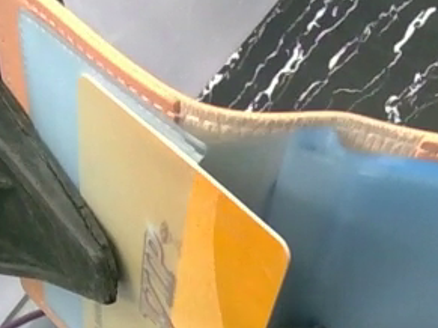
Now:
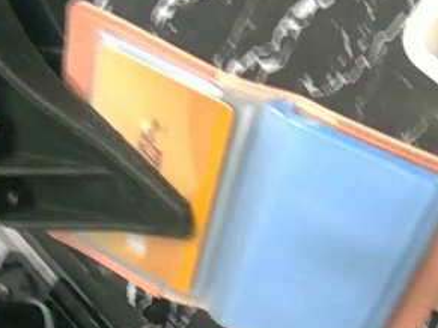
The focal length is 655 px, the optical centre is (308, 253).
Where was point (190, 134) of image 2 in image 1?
moved
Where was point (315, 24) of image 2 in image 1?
out of view
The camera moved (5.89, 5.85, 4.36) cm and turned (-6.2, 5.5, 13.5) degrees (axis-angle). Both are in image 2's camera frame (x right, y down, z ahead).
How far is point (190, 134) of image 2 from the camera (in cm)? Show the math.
Match in image 1: it moved, so can't triangulate
Depth by eye ~ 16.5 cm
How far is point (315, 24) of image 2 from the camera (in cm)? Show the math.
Match in image 1: out of view, so can't triangulate
Depth by eye ~ 43.6 cm
